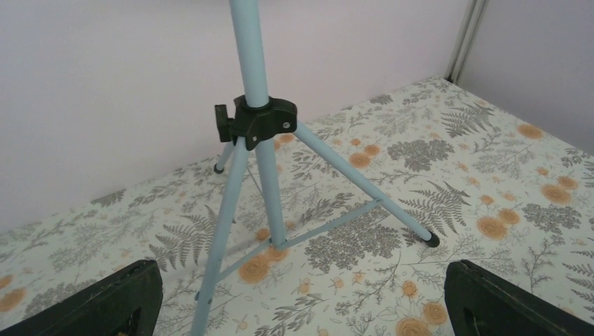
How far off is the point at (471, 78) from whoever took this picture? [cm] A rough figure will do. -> 77 cm.
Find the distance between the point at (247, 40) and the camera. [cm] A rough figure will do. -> 21 cm.
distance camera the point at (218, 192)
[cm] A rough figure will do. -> 54 cm.
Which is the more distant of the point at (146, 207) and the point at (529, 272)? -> The point at (146, 207).
